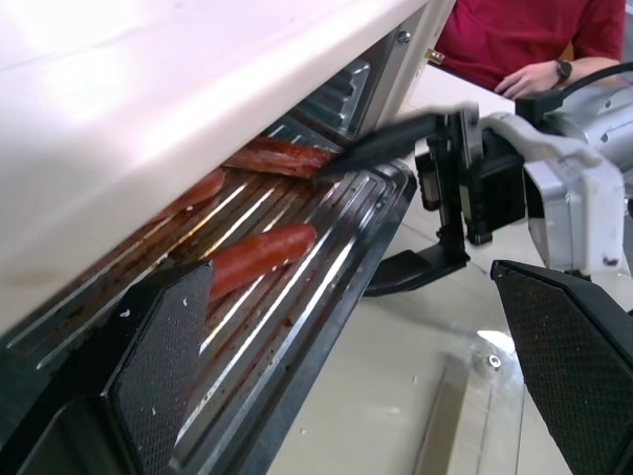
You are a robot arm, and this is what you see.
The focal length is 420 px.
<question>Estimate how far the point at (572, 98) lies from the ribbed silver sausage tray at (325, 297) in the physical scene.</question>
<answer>roughly 183 mm</answer>
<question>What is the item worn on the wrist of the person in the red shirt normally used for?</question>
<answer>Telling the time</answer>
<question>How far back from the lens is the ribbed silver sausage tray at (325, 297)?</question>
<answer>roughly 183 mm</answer>
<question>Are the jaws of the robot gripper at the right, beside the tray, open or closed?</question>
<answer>Open</answer>
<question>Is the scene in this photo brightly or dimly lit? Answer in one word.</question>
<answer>Brightly</answer>
